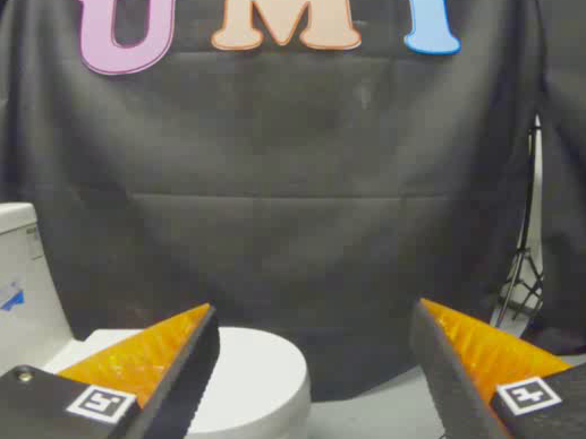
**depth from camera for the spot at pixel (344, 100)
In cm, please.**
83.2

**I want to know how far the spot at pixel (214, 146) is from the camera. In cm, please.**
82.2

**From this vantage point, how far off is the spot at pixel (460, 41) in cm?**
82.3

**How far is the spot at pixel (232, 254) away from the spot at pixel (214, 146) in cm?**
29.2

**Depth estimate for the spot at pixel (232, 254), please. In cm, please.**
87.9

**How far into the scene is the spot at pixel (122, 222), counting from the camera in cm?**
84.9

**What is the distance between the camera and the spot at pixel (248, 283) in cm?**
89.9

